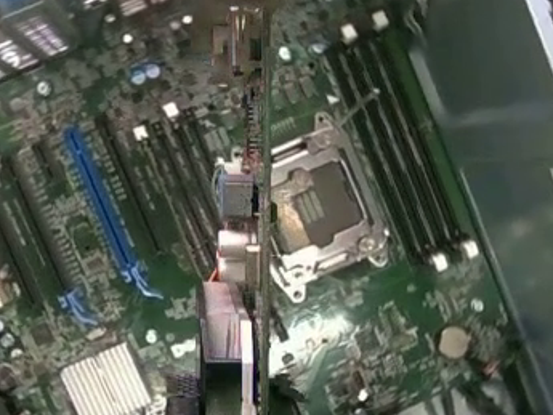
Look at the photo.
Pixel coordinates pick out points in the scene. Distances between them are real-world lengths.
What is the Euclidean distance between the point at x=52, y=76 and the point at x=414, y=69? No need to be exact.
9 inches

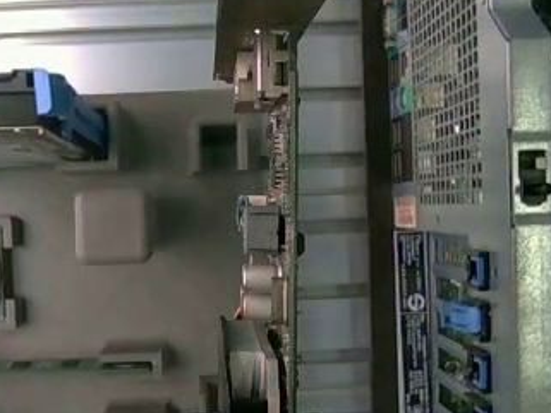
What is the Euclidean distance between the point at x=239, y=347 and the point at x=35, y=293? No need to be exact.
11 inches

